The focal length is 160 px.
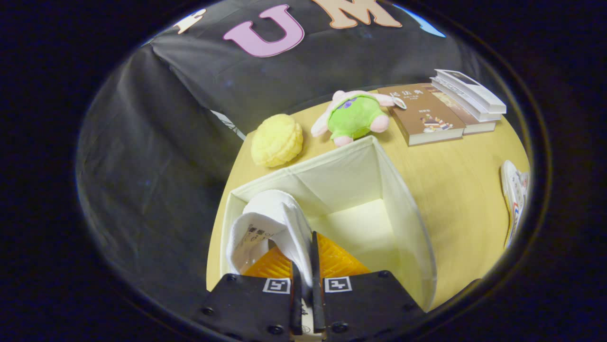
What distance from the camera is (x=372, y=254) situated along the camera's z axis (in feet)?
0.721

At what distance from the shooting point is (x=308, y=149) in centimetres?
43.1

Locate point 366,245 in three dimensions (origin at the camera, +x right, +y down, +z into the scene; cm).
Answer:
(10.3, 13.5, 23.2)

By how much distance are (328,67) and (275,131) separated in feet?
1.404

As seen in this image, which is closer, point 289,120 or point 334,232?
point 334,232

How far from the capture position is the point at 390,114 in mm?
359

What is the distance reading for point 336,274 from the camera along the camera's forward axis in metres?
0.076

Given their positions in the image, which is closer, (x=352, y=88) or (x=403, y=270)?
(x=403, y=270)

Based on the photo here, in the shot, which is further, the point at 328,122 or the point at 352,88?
the point at 352,88

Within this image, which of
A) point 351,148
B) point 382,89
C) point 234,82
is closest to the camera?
point 351,148

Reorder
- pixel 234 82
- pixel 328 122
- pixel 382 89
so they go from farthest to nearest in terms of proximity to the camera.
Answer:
pixel 234 82
pixel 382 89
pixel 328 122

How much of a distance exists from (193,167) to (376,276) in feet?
2.336

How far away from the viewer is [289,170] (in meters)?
0.169

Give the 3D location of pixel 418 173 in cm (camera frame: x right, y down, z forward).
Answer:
(22.5, -0.9, 25.8)

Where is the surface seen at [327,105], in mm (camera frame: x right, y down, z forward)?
(78, -308, 526)

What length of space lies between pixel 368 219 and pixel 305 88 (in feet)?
2.124

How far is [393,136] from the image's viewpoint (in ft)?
1.055

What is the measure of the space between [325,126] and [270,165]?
193mm

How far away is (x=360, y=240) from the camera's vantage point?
9.47 inches

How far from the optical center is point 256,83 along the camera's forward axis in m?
0.554

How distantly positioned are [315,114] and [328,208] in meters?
0.417

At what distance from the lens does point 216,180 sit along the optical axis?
0.633 metres

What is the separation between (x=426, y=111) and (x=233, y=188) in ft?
2.110
